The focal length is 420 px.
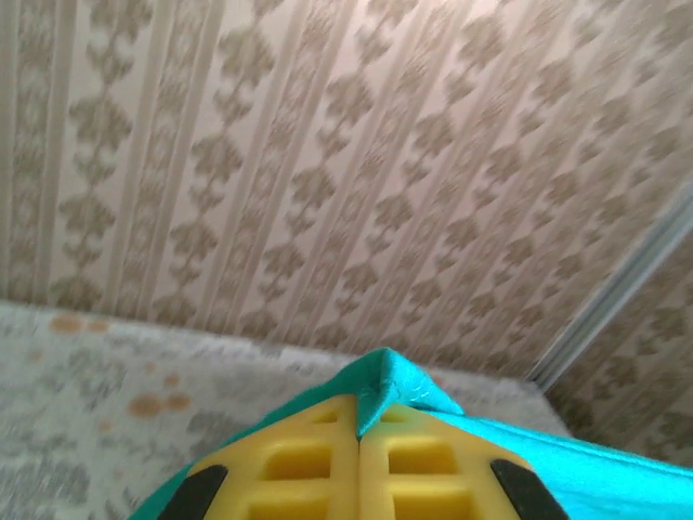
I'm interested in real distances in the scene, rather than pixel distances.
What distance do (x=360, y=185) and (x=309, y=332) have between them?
0.976 feet

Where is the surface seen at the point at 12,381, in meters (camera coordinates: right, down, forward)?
(-0.409, 0.147, 0.506)

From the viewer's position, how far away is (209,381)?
2.047 ft

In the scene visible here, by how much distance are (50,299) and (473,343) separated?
78.5cm

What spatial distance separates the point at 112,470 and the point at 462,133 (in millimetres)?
634

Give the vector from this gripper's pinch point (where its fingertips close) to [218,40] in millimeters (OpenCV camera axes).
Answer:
(-158, -294, 400)

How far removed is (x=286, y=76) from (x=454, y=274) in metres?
0.46

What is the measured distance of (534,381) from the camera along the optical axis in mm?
1025

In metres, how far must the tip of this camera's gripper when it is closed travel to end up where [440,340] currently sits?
0.82

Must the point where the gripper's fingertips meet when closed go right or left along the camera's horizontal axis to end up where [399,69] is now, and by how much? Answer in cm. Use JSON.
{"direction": "right", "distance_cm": 6.3}

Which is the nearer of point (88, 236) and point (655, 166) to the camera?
point (88, 236)

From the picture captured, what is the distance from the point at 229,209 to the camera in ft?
2.02

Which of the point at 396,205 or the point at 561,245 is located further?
the point at 561,245

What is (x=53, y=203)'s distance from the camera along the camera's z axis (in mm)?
551

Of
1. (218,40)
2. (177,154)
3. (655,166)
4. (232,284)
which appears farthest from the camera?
(655,166)

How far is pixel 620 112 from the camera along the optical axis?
2.230 feet

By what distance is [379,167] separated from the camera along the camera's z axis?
0.64 meters

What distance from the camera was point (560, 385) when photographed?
99.4cm

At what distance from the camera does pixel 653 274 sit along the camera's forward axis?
0.86m

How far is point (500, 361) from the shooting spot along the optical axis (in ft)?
3.20

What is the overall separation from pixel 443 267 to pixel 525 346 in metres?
0.36

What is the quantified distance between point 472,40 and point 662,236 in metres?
0.59

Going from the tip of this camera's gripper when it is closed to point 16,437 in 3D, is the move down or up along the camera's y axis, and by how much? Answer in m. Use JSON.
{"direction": "down", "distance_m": 0.159}

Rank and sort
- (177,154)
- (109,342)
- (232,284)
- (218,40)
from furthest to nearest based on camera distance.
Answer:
(232,284), (109,342), (177,154), (218,40)

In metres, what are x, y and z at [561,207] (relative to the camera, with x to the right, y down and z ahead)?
(0.384, -0.097, 0.763)

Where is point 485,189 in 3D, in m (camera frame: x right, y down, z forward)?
(0.226, -0.119, 0.701)

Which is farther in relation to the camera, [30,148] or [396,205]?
[396,205]
